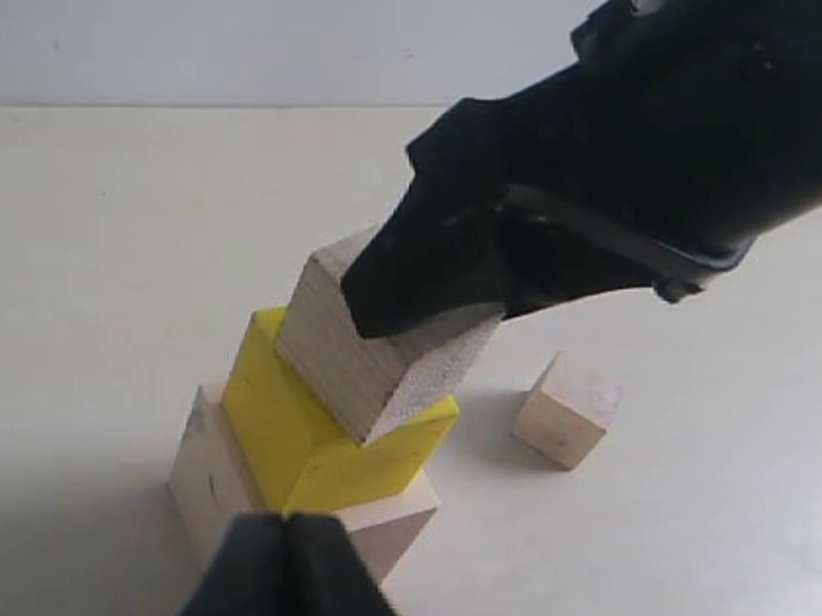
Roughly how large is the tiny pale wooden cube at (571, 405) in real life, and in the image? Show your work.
Actual size: about 5.2 cm
Edges: (543, 451), (595, 370)
Size in pixels = sqrt((595 - 543)^2 + (451 - 370)^2) = 96 px
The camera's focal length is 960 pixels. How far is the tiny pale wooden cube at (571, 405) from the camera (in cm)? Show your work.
Distance from the camera = focal length * actual size / size in pixels = 960 * 5.2 / 96 = 52.0 cm
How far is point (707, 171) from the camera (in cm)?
22.5
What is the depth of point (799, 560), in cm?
53.0
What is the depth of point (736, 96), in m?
0.215
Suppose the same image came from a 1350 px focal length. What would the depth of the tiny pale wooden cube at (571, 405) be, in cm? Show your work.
Distance from the camera = focal length * actual size / size in pixels = 1350 * 5.2 / 96 = 73.1 cm
